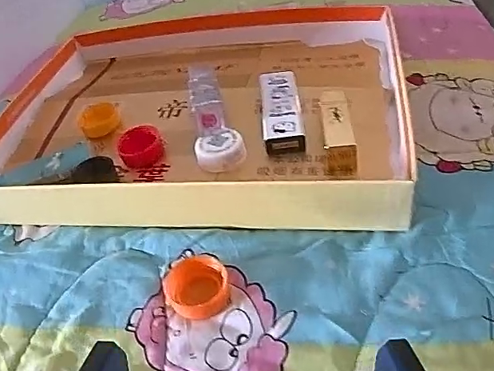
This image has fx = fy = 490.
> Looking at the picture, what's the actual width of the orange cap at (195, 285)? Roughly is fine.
3 centimeters
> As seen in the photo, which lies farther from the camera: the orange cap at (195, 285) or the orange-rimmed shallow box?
The orange-rimmed shallow box
